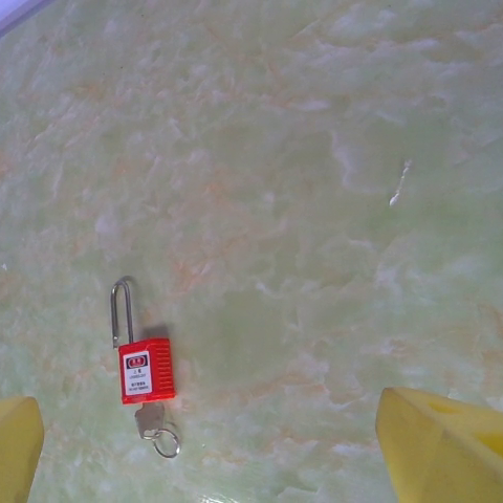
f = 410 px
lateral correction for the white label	Left by 2.0 inches.
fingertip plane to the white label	7.0 inches.
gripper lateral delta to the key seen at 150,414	Left by 1.6 inches.
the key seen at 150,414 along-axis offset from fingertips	6.2 inches.
